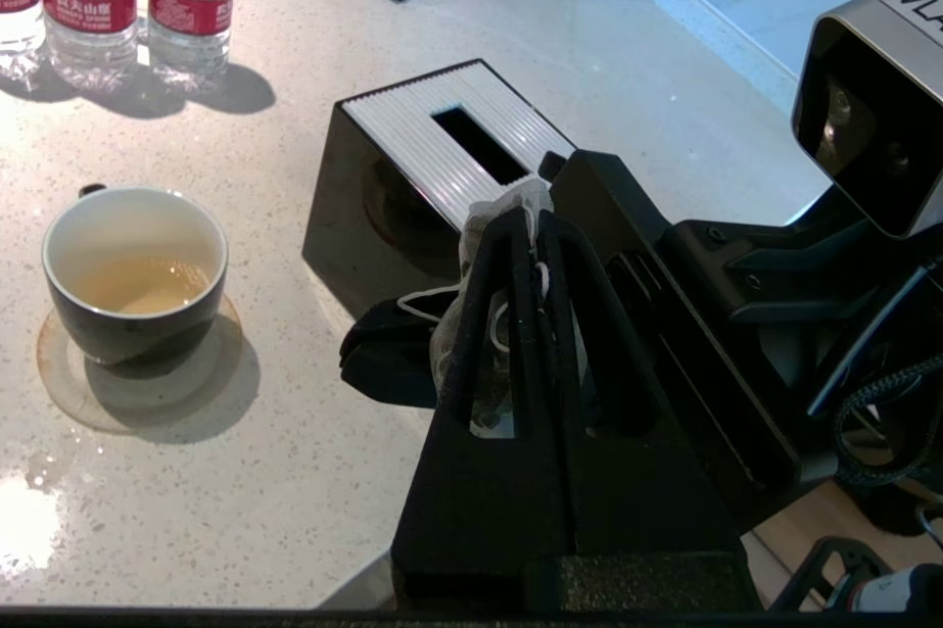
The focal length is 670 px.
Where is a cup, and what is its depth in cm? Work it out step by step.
Pixel: (131, 226)
Opposite edges: (129, 366), (138, 187)
Size in pixels = sqrt((138 - 129)^2 + (366 - 187)^2) = 179 px
True size: about 10.4 cm
Depth = focal length * true size / size in pixels = 670 * 10.4 / 179 = 38.9 cm
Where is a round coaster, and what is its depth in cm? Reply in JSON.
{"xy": [122, 404], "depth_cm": 40.5}
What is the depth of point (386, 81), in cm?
66.6
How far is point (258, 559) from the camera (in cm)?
38.1
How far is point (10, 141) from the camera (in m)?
0.484
